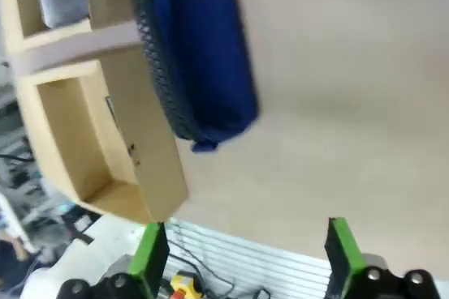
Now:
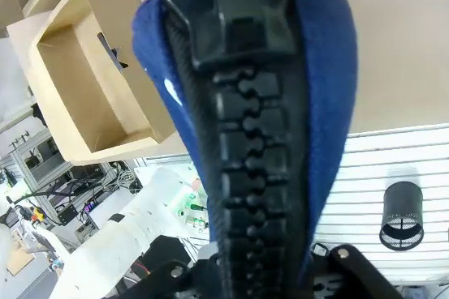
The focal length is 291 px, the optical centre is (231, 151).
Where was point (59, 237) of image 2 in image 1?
[9, 199]
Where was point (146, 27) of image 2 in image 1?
moved
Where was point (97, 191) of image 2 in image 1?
hidden
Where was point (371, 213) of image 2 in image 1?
[301, 277]
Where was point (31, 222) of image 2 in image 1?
out of view
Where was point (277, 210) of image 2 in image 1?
moved
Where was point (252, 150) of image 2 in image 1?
out of view
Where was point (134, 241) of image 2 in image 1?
[86, 260]
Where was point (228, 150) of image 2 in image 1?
out of view
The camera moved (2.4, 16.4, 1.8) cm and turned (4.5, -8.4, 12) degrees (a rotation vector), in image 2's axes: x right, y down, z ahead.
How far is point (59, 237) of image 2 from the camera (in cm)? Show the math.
Match in image 1: (9, 199)
Lens distortion: too large to triangulate
Estimated depth ≈ 188.8 cm
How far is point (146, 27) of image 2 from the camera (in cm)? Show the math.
Match in image 1: it moved, so can't triangulate
Estimated depth ≈ 7.0 cm
